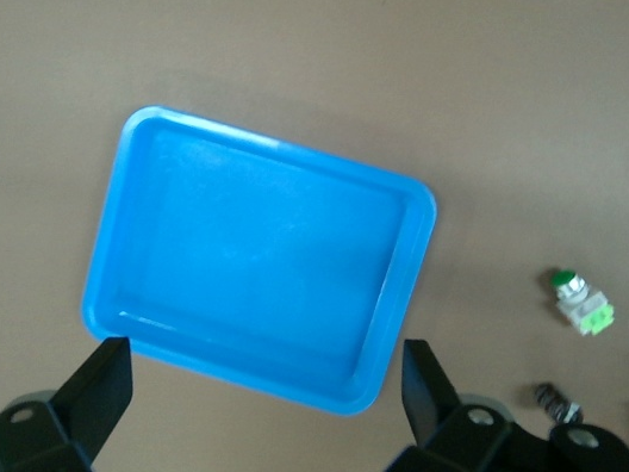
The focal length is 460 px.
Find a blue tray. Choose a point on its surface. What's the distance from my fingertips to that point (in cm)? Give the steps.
Where the fingertips would meet: pixel (266, 365), depth ≈ 16.4 cm
Blue tray: pixel (256, 262), depth ≈ 51.2 cm
Forward = object depth - fingertip depth = 51.2 - 16.4 = 34.8 cm
Right of the fingertips ≈ -3.3 cm
Down from the fingertips ≈ 1.7 cm
Straight-line distance = √(forward² + right² + down²) = √(34.8² + (-3.3)² + 1.7²) = 35.0 cm
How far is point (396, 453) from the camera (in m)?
0.53
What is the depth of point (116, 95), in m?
0.50
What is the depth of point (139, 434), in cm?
54.2
